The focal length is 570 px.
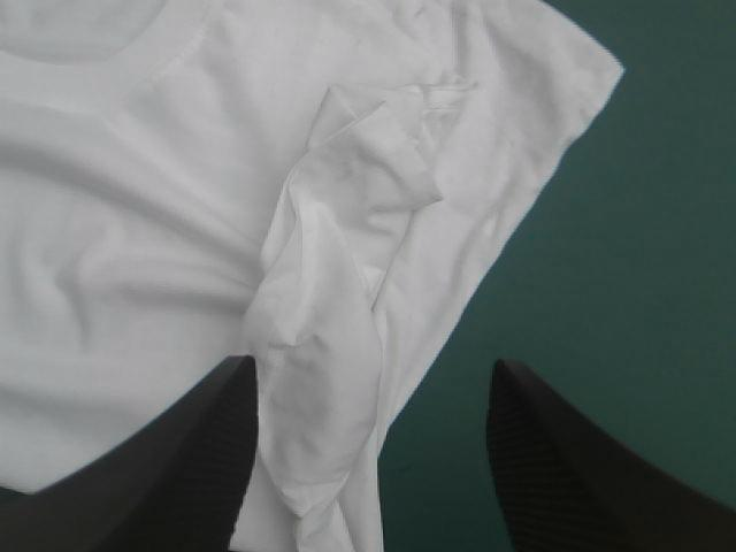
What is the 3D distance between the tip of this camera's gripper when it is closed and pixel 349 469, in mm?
157

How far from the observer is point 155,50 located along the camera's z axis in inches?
11.23

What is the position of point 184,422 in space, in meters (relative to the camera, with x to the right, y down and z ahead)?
(-0.029, 0.027, 0.090)

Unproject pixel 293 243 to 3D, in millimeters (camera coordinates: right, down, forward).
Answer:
(-35, -3, 272)

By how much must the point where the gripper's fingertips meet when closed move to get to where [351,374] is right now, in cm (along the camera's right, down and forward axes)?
(-0.8, 2.3, 12.8)

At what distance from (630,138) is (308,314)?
18.4 centimetres

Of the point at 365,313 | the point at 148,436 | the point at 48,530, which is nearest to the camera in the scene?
the point at 48,530

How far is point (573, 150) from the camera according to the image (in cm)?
29.0

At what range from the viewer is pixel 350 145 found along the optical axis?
0.886 ft

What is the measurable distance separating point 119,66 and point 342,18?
0.11 meters

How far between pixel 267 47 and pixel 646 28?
19.0 centimetres

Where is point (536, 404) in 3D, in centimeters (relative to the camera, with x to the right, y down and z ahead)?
(2.9, 2.7, 9.8)

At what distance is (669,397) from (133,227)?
0.933ft

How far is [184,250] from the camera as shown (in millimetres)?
281

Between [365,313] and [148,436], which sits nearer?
[148,436]

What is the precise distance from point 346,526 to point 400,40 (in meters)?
0.24

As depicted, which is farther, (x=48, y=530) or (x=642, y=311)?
(x=642, y=311)

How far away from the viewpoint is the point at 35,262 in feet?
0.94

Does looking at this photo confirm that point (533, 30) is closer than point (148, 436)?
No

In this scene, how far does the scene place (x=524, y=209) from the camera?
0.953 ft

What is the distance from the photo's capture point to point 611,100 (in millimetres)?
289

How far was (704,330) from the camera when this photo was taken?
0.29m

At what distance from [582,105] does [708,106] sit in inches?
2.50

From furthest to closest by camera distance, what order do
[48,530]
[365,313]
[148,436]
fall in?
[365,313] → [148,436] → [48,530]

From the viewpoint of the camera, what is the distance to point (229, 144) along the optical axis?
0.928 ft

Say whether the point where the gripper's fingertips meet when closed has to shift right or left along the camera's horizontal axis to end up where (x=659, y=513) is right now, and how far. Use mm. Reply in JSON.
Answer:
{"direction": "right", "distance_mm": 33}

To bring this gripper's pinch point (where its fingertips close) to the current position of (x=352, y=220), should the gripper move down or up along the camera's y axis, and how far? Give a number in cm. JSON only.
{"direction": "up", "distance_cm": 4.6}
